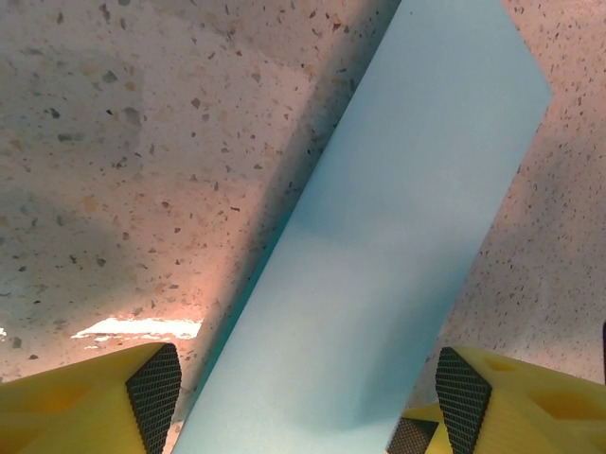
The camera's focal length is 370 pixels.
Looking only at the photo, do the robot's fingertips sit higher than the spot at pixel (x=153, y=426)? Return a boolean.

True.

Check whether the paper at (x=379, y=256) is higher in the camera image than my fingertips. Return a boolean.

True.

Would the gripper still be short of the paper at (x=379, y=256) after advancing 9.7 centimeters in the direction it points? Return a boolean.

False

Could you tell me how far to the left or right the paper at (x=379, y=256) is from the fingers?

26 millimeters to the right.

